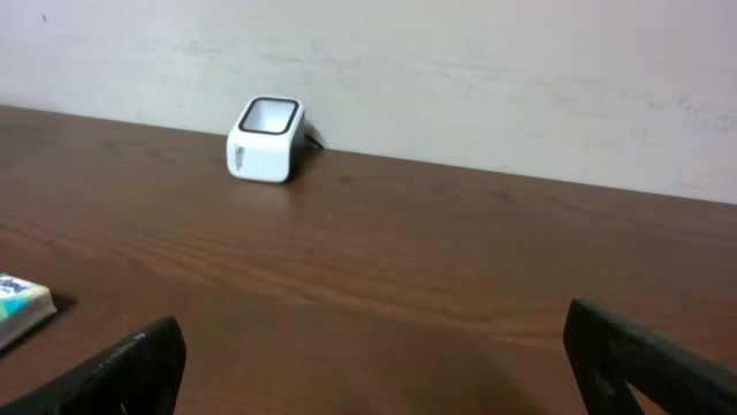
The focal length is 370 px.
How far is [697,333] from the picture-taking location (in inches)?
12.78

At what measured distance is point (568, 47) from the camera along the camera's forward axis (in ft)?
1.608

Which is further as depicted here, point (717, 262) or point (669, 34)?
point (669, 34)

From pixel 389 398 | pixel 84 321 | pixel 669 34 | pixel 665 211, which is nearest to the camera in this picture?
pixel 389 398

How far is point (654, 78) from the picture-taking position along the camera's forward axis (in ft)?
1.600

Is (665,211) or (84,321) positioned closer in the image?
(84,321)

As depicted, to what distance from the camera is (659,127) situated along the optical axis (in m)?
0.513

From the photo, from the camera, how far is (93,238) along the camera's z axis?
1.275 feet

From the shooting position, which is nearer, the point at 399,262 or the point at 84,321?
the point at 84,321

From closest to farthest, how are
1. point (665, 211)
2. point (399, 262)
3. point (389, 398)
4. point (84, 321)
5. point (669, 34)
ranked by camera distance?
point (389, 398) < point (84, 321) < point (399, 262) < point (669, 34) < point (665, 211)

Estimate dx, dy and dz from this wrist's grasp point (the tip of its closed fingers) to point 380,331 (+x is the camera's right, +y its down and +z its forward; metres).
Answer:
(0.013, 0.069, 0.213)

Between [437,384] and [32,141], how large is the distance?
2.290 ft

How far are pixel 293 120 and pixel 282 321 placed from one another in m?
0.301

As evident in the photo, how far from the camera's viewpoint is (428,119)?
57.3 cm

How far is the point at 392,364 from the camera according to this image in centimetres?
28.1

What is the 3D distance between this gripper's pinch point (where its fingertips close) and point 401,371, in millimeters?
204

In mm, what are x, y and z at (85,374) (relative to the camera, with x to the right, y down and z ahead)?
(-48, 29, 63)

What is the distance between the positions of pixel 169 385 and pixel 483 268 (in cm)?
34.6

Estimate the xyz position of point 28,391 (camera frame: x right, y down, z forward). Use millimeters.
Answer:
(-223, 123, 246)

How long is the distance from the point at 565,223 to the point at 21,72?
949 mm

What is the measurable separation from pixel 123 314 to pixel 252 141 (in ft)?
0.856

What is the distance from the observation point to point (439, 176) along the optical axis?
22.13 inches

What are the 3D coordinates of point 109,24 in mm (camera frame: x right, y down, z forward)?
(-417, -296, 604)

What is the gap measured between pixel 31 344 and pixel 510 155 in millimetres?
587

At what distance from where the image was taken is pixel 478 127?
1.851 feet

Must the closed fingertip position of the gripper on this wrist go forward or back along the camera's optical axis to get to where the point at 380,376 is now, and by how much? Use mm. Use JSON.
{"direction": "forward", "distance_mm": 178}

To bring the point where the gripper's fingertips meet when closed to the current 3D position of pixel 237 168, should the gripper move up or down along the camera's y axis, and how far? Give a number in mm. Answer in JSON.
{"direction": "up", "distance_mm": 86}
